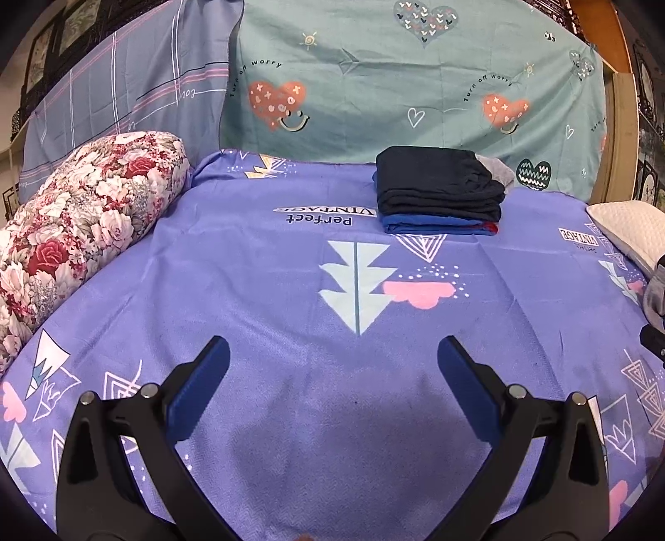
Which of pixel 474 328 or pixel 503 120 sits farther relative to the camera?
pixel 503 120

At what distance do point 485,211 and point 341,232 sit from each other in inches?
9.37

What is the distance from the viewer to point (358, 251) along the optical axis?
35.3 cm

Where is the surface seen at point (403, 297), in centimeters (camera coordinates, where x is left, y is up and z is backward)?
(-8.1, -3.6, -28.0)

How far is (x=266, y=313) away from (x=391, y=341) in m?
0.129

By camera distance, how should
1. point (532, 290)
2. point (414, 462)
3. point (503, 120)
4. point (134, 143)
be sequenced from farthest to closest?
point (503, 120) > point (134, 143) > point (532, 290) > point (414, 462)

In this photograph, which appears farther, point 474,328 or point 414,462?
point 474,328

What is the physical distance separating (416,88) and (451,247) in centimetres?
40.4

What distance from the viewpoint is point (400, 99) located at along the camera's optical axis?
0.490m

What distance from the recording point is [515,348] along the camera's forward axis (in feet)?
0.668

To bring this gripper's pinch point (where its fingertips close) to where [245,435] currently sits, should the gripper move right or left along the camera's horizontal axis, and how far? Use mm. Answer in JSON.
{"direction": "left", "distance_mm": 64}

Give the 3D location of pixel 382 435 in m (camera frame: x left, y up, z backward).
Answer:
(-0.036, -0.123, -0.153)

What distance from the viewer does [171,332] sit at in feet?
0.748

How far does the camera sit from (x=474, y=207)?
350 mm

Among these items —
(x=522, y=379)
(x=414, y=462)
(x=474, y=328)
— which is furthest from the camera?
(x=474, y=328)

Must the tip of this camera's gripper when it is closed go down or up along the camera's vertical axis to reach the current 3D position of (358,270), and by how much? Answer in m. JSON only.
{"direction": "up", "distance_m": 0.028}

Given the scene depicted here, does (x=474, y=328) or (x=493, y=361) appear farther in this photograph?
(x=474, y=328)

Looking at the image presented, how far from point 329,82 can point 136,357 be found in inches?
24.48

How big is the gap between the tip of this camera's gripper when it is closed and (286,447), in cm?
10.0

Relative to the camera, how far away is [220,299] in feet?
0.898

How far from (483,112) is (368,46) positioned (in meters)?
0.322

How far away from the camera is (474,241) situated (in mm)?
365

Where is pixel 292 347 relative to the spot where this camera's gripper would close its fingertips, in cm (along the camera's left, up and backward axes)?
(3.6, -4.0, -9.2)

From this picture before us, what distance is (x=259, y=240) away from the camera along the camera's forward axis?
1.195 feet

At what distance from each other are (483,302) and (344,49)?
0.582 metres

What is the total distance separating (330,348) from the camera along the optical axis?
224mm

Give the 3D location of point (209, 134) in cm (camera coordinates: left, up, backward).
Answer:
(29.7, 31.7, -51.0)
